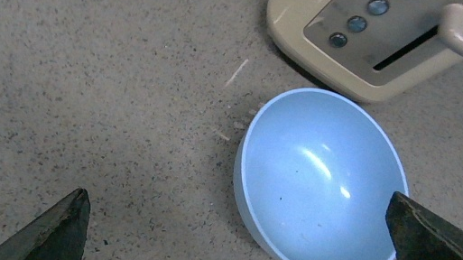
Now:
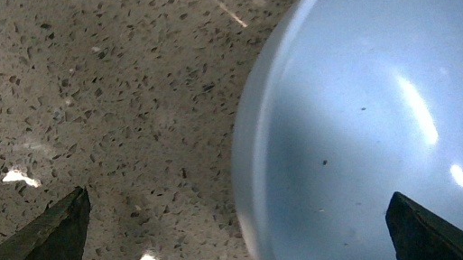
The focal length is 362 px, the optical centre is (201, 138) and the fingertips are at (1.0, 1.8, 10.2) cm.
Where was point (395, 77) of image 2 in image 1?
[306, 153]
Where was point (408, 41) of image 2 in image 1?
[306, 136]
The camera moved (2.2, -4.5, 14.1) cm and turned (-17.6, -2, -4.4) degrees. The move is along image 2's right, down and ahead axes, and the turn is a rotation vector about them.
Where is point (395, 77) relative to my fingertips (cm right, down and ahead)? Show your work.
Match in image 1: (306, 153)
Lens distortion: small
Without the rotation = (306, 153) rotated by (17.6, 2, 4.4) degrees = (326, 48)
Shift in x = 326 - 395 = -69 px
Pixels from centre = 326 - 201 = 125 px
Depth = (focal length · move right - pixels from centre · move ahead) / shift = (362 · 2.2 - 125 · 14.1) / (-69) = (796.4 - 1762.5) / (-69) = -966.1 / (-69) = 14.0 cm
Right of the camera = (x - centre x) · depth / focal length = (395 - 201) · 14.0 / 362 = 7.5 cm
Down from the camera = (y - centre y) · depth / focal length = (77 - 138) · 14.0 / 362 = -2.4 cm
From the fingertips = (right, down, depth) - fingertips = (7.5, -2.4, 14.0) - (1.0, 1.8, 10.2) = (6.5, -4.2, 3.8) cm
Between the fingers? no
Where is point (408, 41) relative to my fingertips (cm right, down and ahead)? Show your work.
Match in image 1: (306, 136)
Lens distortion: small
Without the rotation = (306, 136) rotated by (17.6, 2, 4.4) degrees = (330, 30)
Shift in x = 330 - 408 = -78 px
Pixels from centre = 330 - 201 = 129 px
Depth = (focal length · move right - pixels from centre · move ahead) / shift = (362 · 2.2 - 129 · 14.1) / (-78) = (796.4 - 1818.9) / (-78) = -1022.5 / (-78) = 13.1 cm
Right of the camera = (x - centre x) · depth / focal length = (408 - 201) · 13.1 / 362 = 7.5 cm
Down from the camera = (y - centre y) · depth / focal length = (41 - 138) · 13.1 / 362 = -3.5 cm
From the fingertips = (right, down, depth) - fingertips = (7.5, -3.5, 13.1) - (1.0, 1.8, 10.2) = (6.5, -5.3, 2.9) cm
Between the fingers? no
